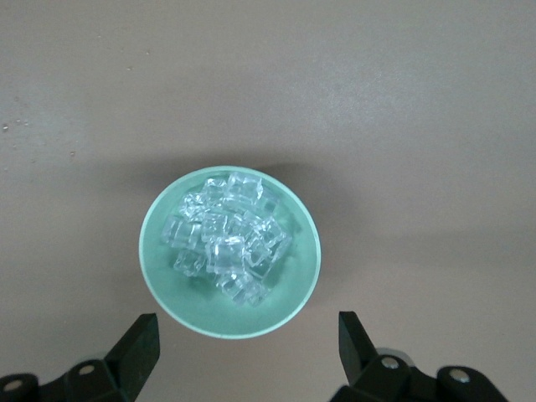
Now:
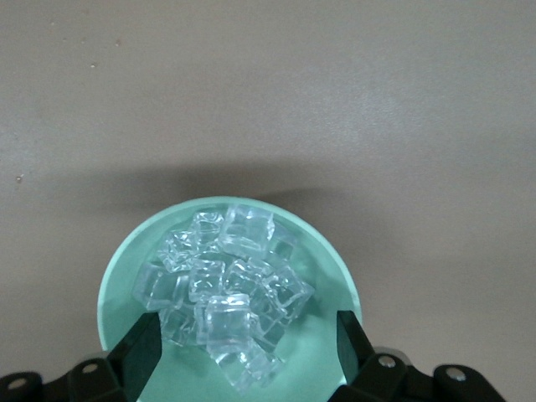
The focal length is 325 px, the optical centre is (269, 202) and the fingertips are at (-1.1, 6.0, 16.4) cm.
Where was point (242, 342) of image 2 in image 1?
[239, 269]
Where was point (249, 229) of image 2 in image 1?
[245, 191]
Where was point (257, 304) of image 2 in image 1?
[250, 245]
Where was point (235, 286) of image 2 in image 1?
[234, 232]
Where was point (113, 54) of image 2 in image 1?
[144, 60]
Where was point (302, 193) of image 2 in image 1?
[285, 168]
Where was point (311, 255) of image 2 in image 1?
[289, 211]
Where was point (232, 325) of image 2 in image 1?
[232, 257]
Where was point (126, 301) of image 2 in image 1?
[157, 242]
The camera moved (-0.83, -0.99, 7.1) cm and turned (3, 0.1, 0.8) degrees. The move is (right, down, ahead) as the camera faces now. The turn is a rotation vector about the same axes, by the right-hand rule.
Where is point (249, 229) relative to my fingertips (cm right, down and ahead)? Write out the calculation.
Match in image 1: (245, 191)
Lens distortion: small
Corrected for the turn = (245, 191) rotated by (-3, -0.1, -0.8) degrees = (244, 208)
Disparity in y = 208 - 229 = -21 px
Pixels from centre = 208 - 202 = 6 px
Depth = (focal length * move down - pixels from centre * move ahead) / disparity = (325 * (-0.99) - 6 * 7.1) / (-21) = (-321.75 - 42.6) / (-21) = -364.35 / (-21) = 17.4 cm
Right of the camera = (x - centre x) * depth / focal length = (249 - 269) * 17.4 / 325 = -1.1 cm
Down from the camera = (y - centre y) * depth / focal length = (229 - 202) * 17.4 / 325 = 1.4 cm
From the fingertips = (right, down, depth) - fingertips = (-1.1, 1.4, 17.4) - (-1.1, 6.0, 16.4) = (0.0, -4.6, 1.0) cm
Is that point where the fingertips would close? no
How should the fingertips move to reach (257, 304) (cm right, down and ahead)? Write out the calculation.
Match in image 1: (250, 245)
Lens distortion: small
Corrected for the turn = (250, 245) rotated by (-3, -0.1, -0.8) degrees = (250, 263)
Disparity in y = 263 - 304 = -41 px
Pixels from centre = 263 - 202 = 61 px
Depth = (focal length * move down - pixels from centre * move ahead) / disparity = (325 * (-0.99) - 61 * 7.1) / (-41) = (-321.75 - 433.1) / (-41) = -754.85 / (-41) = 18.4 cm
Right of the camera = (x - centre x) * depth / focal length = (257 - 269) * 18.4 / 325 = -0.7 cm
Down from the camera = (y - centre y) * depth / focal length = (304 - 202) * 18.4 / 325 = 5.8 cm
From the fingertips = (right, down, depth) - fingertips = (-0.7, 5.8, 18.4) - (-1.1, 6.0, 16.4) = (0.4, -0.2, 2.0) cm
Is that point where the fingertips would close? no
